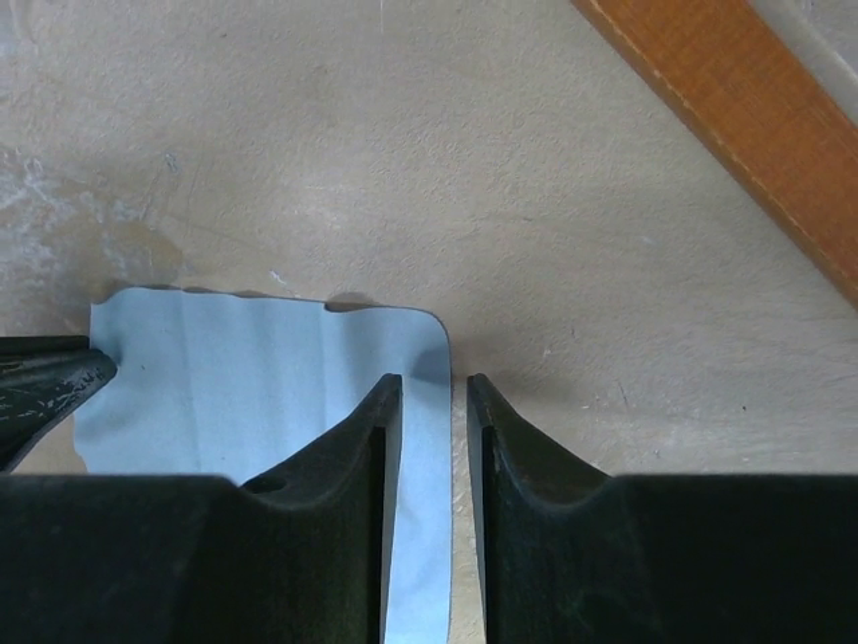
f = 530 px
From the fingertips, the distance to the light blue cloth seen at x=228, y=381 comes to 7.1 centimeters.
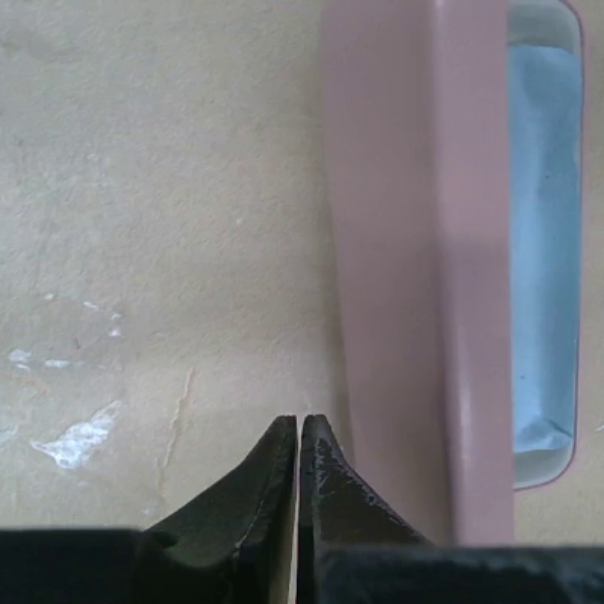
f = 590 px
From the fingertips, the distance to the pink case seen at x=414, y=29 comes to 9.2 centimeters.
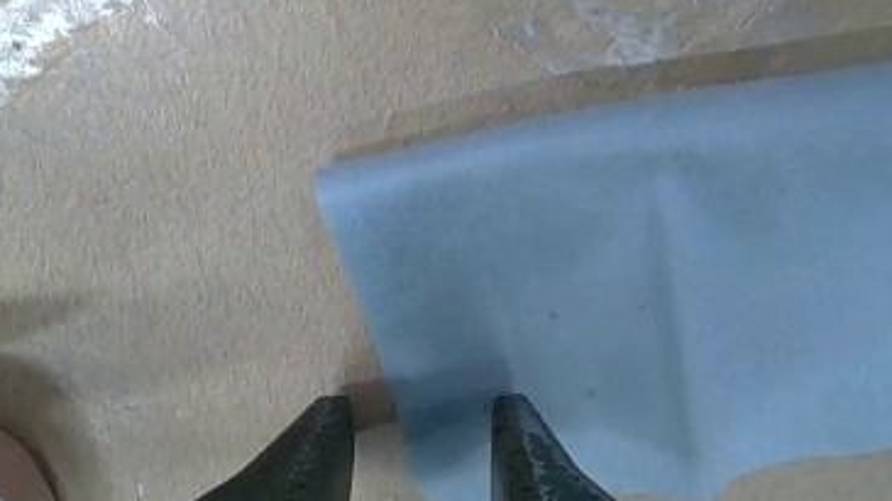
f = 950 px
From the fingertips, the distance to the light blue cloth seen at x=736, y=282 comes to 5.3 centimeters.
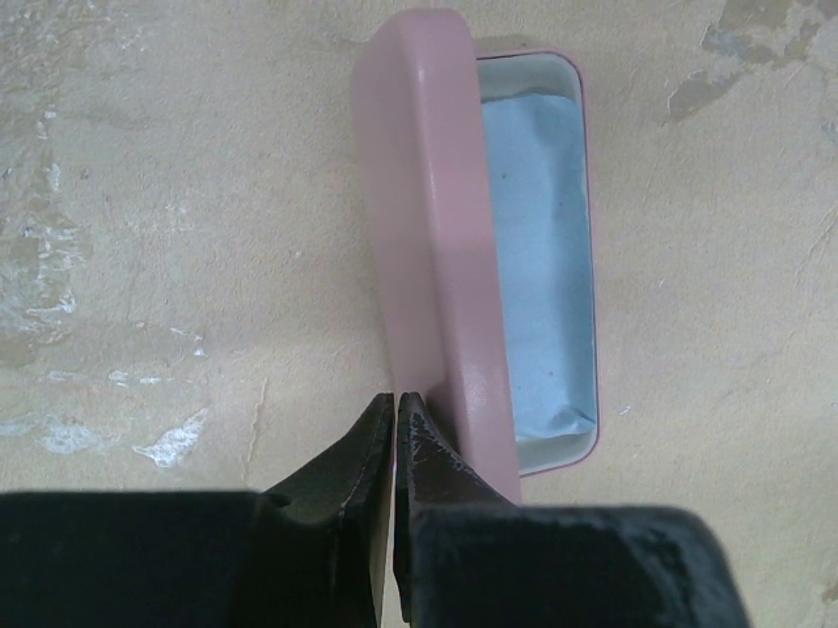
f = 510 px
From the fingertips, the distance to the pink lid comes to 8.0 centimeters.
